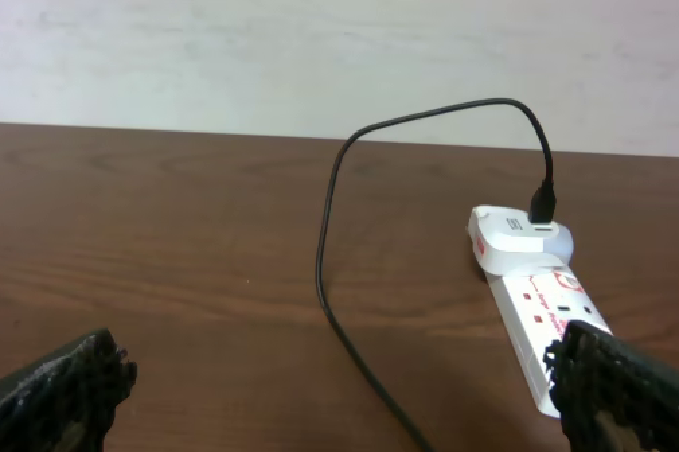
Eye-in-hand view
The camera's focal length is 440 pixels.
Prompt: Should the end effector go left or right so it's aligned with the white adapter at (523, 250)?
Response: right

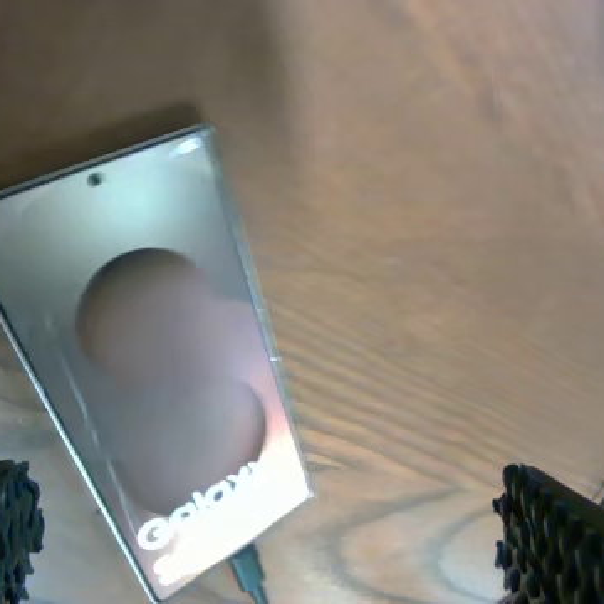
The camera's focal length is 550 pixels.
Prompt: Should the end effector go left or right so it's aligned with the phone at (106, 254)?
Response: left

